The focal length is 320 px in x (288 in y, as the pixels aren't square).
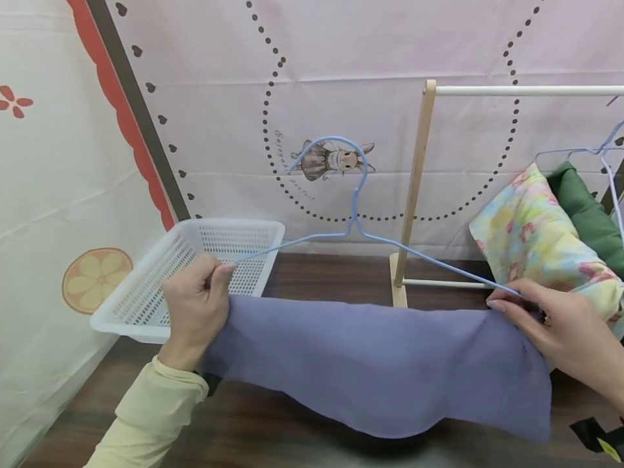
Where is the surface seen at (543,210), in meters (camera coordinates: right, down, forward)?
(0.382, -0.044, 0.495)

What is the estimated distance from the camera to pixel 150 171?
0.686 meters

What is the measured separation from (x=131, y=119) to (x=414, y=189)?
54.2 cm

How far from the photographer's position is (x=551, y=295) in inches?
11.06

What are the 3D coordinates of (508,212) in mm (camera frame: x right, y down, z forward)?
(388, -47, 598)

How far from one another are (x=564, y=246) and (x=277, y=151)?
52.4 centimetres

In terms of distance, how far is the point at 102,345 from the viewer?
1.961 ft

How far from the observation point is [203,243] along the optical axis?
80.8cm

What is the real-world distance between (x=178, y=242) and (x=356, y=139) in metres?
0.484

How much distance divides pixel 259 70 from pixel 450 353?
564 mm

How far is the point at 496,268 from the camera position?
0.588 metres

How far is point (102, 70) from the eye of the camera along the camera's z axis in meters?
0.557

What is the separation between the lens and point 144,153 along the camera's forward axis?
2.170ft

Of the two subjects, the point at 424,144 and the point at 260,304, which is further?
the point at 424,144

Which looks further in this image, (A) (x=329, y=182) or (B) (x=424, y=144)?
(A) (x=329, y=182)

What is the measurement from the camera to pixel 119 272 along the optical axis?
0.623 metres

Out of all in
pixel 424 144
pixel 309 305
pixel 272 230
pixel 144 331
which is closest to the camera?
pixel 309 305

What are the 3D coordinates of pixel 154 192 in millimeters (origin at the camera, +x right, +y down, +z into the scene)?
(-334, -99, 706)

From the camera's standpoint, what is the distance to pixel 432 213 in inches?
28.11

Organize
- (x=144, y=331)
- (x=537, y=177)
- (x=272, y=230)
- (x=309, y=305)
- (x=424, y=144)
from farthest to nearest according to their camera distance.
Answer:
(x=272, y=230), (x=144, y=331), (x=537, y=177), (x=424, y=144), (x=309, y=305)

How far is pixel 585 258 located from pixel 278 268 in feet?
1.905

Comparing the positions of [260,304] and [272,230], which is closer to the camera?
[260,304]

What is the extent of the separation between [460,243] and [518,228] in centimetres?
20.1
